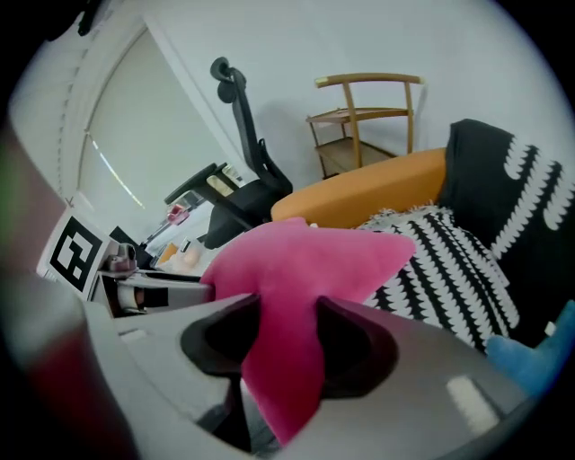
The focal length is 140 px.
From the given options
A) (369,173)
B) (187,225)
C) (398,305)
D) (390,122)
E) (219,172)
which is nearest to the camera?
(398,305)

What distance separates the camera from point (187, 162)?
111.5cm

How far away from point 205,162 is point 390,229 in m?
1.513

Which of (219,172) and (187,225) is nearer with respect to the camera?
(219,172)

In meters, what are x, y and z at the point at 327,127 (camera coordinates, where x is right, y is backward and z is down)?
(0.289, -0.847, -0.750)

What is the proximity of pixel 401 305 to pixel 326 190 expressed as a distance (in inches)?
11.90

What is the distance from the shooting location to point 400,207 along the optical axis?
324 millimetres

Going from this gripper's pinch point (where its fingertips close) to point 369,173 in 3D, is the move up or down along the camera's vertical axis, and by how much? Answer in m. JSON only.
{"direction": "up", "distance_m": 0.192}

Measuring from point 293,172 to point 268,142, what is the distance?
31.4 centimetres

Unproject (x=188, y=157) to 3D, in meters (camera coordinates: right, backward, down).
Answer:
(-0.992, -1.085, -0.710)

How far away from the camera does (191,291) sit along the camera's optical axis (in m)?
0.113

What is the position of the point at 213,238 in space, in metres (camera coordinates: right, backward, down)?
(-0.364, -0.614, 0.046)

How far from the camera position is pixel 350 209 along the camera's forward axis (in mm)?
329

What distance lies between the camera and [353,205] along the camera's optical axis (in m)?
0.321

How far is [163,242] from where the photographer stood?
151.7 centimetres

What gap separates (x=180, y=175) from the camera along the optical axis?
1.199 m

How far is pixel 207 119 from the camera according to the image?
2.576 feet

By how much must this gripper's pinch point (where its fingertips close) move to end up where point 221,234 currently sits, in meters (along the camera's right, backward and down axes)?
(-0.314, -0.510, -0.024)

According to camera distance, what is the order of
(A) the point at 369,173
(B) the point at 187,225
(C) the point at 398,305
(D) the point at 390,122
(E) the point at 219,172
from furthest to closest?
(B) the point at 187,225 → (E) the point at 219,172 → (D) the point at 390,122 → (A) the point at 369,173 → (C) the point at 398,305

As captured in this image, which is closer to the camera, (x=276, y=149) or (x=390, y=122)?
(x=390, y=122)

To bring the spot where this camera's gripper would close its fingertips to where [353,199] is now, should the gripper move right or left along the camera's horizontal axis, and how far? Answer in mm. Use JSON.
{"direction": "right", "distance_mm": 166}

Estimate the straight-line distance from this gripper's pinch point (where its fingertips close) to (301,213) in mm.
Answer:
253

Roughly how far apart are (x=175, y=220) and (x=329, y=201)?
1.802 m

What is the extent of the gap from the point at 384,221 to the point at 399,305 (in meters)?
0.215

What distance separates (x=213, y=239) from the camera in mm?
615

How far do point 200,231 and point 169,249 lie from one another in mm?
509
